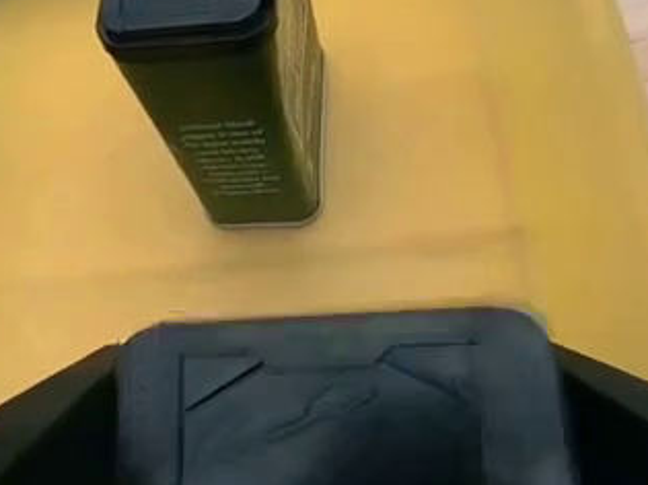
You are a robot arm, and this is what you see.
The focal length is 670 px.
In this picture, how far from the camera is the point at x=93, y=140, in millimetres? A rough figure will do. 200 millimetres
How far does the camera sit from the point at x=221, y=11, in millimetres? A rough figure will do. 113 millimetres
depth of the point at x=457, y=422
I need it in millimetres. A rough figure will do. 81 millimetres
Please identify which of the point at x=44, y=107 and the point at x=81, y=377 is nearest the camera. The point at x=81, y=377
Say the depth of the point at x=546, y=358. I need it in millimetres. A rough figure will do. 84 millimetres
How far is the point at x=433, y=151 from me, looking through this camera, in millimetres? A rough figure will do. 192 millimetres
